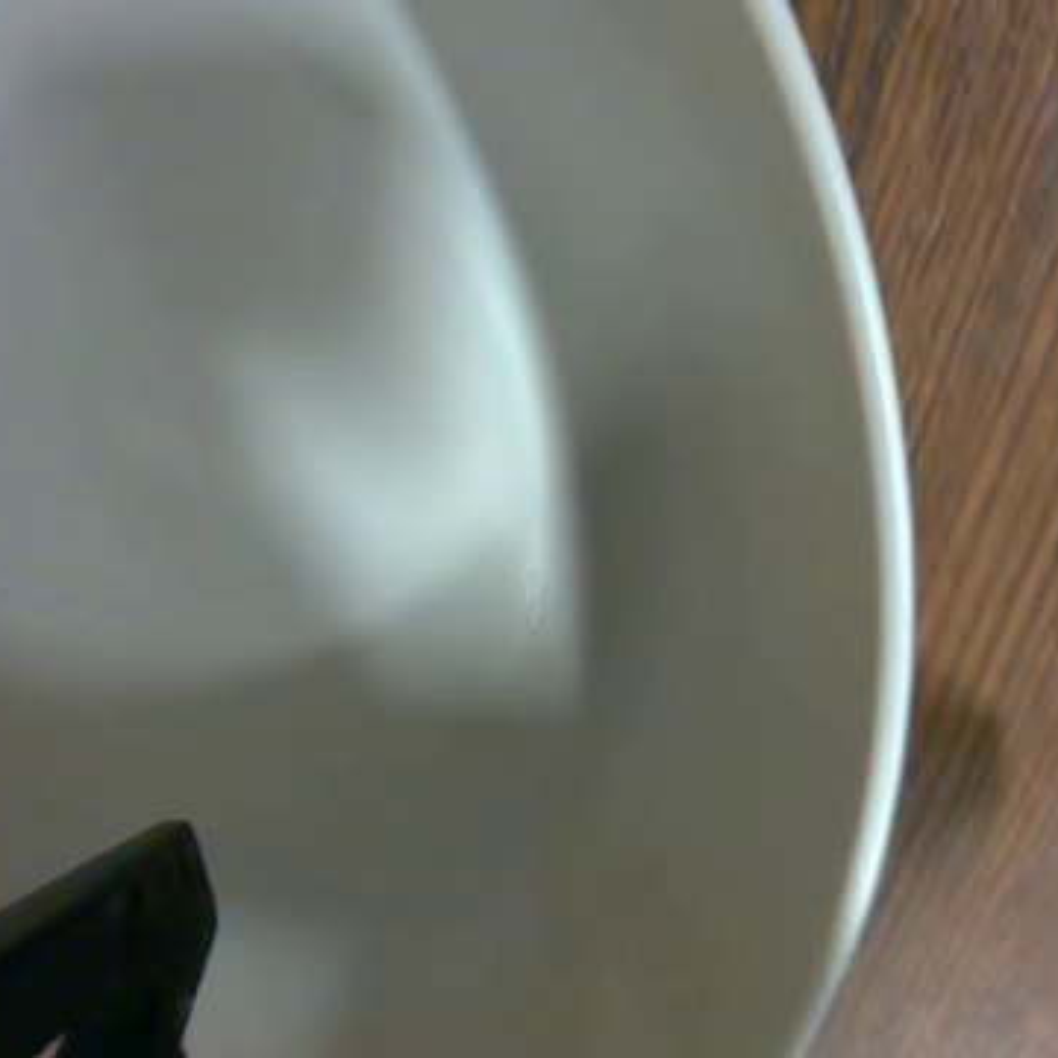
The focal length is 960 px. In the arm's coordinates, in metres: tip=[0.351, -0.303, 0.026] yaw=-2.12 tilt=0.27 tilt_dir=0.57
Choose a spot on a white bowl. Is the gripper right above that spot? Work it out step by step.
White bowl: pixel (318, 495)
Spot straight below the gripper: (719, 713)
Gap right in the image ≈ -0.056 m
Gap up in the image ≈ 0.026 m
Image right, in the arm's axes = (cos(yaw), sin(yaw)) = (cos(-2.12), sin(-2.12)) = (-0.522, -0.853)
Image up, in the arm's axes = (-sin(yaw), cos(yaw)) = (0.853, -0.522)
Move = gap right * image right + gap up * image up = -0.056 * (-0.522, -0.853) + 0.026 * (0.853, -0.522) = (0.051, 0.034) m
Target = tip + move = (0.351, -0.303) + (0.051, 0.034) = (0.402, -0.269) m
Length of the move = sqrt(0.051^2 + 0.034^2) = 0.061 m
Lined up (within 0.02 m)? 0.061 >= 0.02, so no
